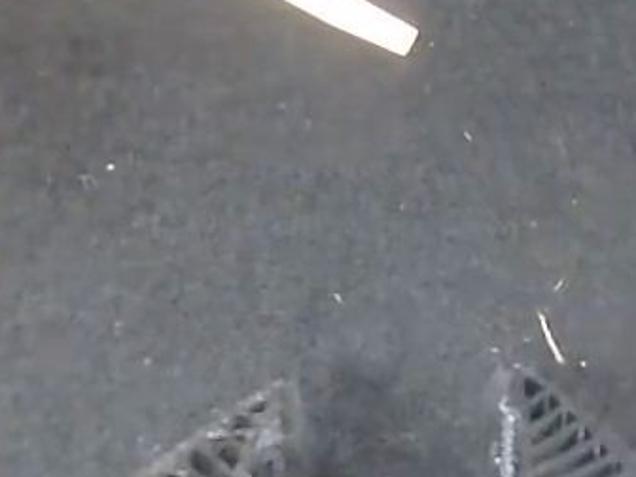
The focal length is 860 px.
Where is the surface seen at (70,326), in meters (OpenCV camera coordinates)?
(-0.037, 0.013, 0.132)

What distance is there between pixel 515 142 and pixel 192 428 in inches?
2.76

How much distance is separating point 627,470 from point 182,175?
7.8cm

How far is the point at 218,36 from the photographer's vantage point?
0.14 metres

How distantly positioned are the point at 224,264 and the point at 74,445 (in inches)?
1.38

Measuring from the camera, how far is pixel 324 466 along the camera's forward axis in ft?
0.44

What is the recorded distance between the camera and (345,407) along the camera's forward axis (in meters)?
0.14

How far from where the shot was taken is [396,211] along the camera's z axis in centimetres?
13.9

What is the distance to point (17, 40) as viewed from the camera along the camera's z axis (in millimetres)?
136

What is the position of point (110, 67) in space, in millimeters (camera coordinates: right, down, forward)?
(-32, -27, 137)

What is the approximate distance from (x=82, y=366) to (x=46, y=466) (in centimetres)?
1.6

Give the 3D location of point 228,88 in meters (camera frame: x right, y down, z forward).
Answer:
(-0.014, -0.024, 0.139)

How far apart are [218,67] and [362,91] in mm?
23

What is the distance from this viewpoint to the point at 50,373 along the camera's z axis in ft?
0.43

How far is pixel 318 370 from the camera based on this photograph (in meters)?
0.14

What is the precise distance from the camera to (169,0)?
5.47 inches

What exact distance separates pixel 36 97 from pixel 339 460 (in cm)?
7.3

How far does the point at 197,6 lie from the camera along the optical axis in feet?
0.46
